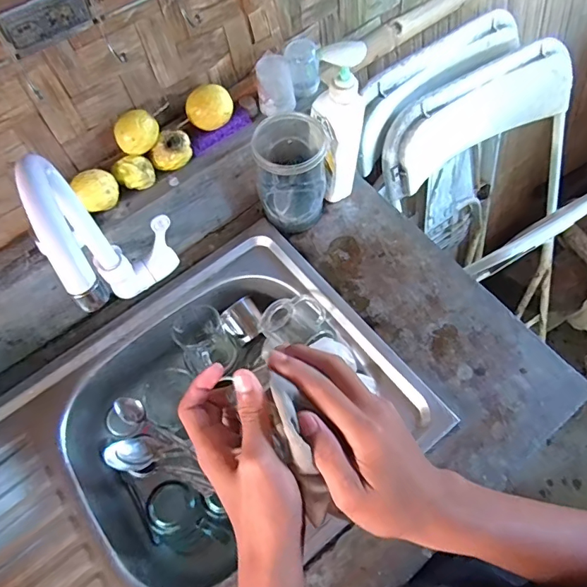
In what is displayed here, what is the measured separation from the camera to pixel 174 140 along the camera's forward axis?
598 millimetres

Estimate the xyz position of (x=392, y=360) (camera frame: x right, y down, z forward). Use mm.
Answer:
(130, 89, 603)

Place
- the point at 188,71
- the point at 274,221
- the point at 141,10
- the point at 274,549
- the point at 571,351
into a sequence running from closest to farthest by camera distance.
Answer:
the point at 274,549 < the point at 141,10 < the point at 188,71 < the point at 274,221 < the point at 571,351

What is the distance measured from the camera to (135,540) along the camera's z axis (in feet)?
1.929

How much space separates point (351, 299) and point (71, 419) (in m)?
0.412

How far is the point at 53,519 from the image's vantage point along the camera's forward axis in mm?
553

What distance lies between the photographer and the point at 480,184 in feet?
3.726

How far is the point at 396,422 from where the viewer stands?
341 millimetres

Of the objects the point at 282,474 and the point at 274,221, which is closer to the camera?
the point at 282,474

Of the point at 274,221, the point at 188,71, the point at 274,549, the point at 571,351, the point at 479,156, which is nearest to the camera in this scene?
the point at 274,549

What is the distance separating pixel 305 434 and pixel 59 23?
0.328 metres

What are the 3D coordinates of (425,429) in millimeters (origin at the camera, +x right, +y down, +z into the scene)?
(164, 169, 570)

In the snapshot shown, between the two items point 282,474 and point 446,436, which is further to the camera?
point 446,436

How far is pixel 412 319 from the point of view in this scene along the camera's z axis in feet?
2.092

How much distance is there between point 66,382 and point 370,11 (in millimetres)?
724

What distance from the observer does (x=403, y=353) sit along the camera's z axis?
24.14 inches

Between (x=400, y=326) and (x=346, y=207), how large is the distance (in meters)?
0.216

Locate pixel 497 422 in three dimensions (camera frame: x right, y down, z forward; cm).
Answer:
(25.3, 16.0, 56.9)

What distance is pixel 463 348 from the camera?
2.014ft

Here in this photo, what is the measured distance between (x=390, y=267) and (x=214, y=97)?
1.103ft

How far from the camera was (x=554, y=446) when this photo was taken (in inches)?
53.43

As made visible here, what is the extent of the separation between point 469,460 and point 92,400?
0.515 meters

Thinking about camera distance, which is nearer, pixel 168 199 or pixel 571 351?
pixel 168 199
